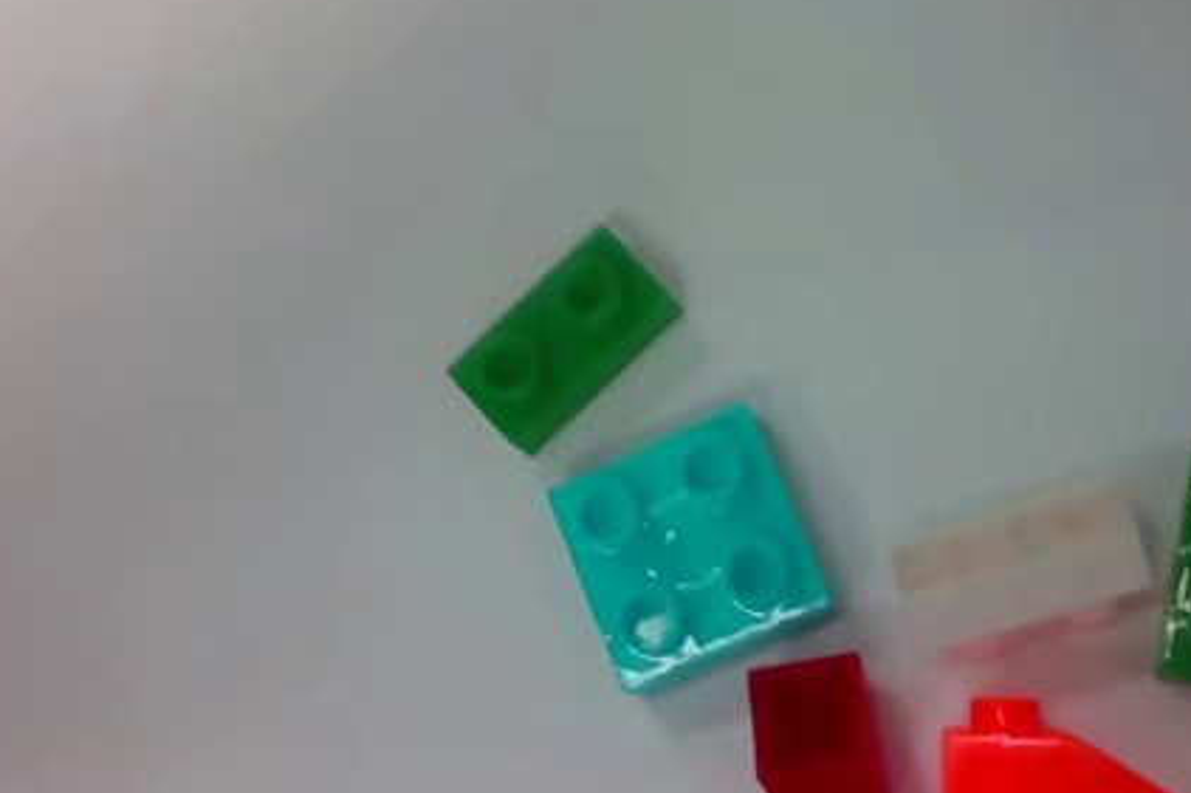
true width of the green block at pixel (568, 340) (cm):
2
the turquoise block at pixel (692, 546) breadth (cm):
3
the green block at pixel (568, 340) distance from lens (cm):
24
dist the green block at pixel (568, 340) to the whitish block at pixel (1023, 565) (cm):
7
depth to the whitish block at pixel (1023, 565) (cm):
22
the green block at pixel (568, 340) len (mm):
31
